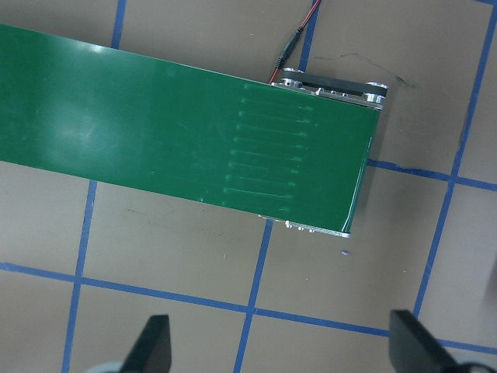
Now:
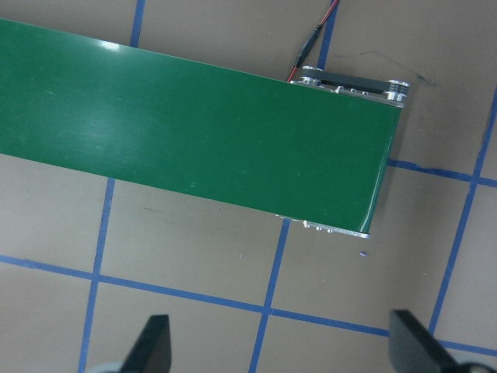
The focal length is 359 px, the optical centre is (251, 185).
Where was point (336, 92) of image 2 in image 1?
[317, 94]
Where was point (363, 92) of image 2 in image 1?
[343, 94]
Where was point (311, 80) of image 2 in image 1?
[292, 82]
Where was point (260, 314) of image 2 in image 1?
[244, 314]
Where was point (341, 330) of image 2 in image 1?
[324, 328]
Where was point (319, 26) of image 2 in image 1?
[300, 28]
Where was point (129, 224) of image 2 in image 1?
[111, 226]
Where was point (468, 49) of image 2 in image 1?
[446, 51]
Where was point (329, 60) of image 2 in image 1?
[310, 62]
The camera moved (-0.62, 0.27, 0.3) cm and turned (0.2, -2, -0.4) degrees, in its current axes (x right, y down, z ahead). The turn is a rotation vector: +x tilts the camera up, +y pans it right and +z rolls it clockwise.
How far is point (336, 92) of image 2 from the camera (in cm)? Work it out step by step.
Match in image 1: (317, 94)
Lens distortion: small
Without the rotation = (317, 94) rotated by (-0.2, 2, 0.4) degrees = (331, 95)
Parallax in x = 331 - 336 = -5 px, too small to triangulate
Depth ≈ 40.1 cm
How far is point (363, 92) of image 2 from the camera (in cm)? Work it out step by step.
Match in image 1: (343, 94)
Lens distortion: small
Without the rotation = (343, 94) rotated by (-0.2, 2, 0.4) degrees = (357, 95)
Parallax in x = 357 - 363 = -6 px, too small to triangulate
Depth ≈ 40.7 cm
